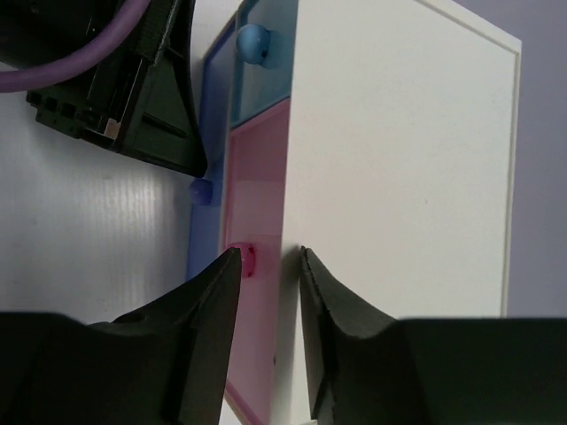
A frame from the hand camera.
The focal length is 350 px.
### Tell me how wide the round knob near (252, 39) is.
1.6 centimetres.

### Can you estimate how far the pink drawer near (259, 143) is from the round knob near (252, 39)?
5.1 centimetres.

